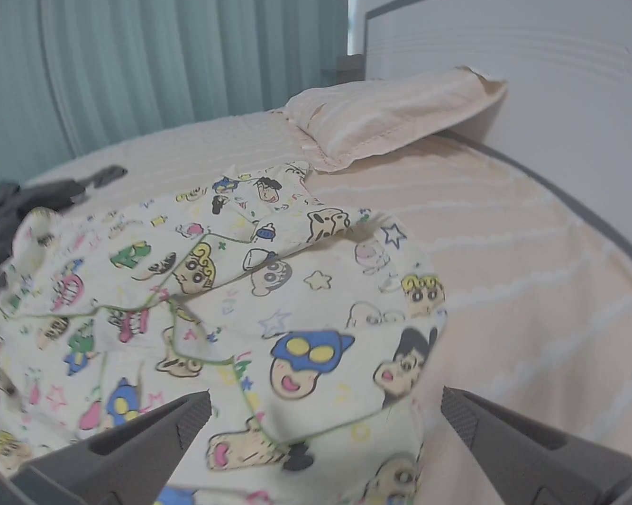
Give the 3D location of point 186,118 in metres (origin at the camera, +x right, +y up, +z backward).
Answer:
(-0.753, 0.791, -1.253)

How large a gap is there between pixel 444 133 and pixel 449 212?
415 millimetres

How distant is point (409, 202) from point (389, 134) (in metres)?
0.189

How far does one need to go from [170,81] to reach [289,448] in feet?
5.447

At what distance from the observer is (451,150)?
19.87 inches

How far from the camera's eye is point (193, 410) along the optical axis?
0.072 meters

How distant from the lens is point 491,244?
0.250 m

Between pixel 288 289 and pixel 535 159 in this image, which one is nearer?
pixel 288 289

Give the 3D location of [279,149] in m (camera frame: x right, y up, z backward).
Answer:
(-0.077, 0.220, -0.508)

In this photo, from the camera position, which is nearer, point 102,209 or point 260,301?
point 260,301

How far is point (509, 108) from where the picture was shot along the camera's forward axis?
391 millimetres

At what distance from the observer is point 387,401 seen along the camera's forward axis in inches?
4.77

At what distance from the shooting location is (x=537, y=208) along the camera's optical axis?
30.9 centimetres

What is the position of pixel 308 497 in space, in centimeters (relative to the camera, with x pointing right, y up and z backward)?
(-0.4, -11.6, -8.4)

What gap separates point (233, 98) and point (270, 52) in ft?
1.110

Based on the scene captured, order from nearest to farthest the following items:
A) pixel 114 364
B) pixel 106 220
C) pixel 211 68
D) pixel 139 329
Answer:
pixel 114 364, pixel 139 329, pixel 106 220, pixel 211 68

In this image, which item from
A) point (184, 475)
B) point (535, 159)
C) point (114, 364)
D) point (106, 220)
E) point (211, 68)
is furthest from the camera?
point (211, 68)

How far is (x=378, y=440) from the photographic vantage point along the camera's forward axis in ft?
0.351

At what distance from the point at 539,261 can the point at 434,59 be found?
2.302 feet

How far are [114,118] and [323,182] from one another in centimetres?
156.5

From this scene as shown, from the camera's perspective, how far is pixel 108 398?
0.126 meters

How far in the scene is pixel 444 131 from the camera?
0.582 m

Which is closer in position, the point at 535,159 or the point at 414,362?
the point at 414,362
